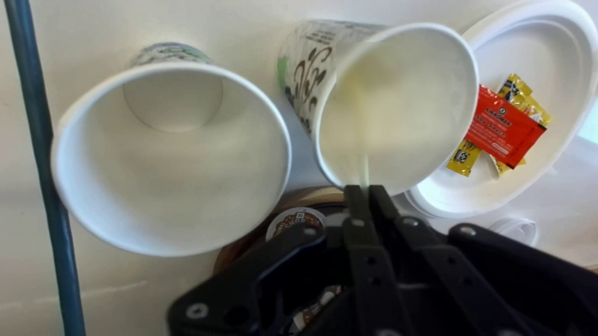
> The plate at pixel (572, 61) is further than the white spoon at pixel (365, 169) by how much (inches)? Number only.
5.2
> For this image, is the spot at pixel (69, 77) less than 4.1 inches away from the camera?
No
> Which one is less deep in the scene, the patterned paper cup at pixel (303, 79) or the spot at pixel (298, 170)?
patterned paper cup at pixel (303, 79)
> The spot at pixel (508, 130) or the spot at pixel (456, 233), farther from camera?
spot at pixel (508, 130)
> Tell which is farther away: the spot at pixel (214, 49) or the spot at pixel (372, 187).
spot at pixel (214, 49)
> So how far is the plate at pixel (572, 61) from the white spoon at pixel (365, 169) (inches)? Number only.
11.0
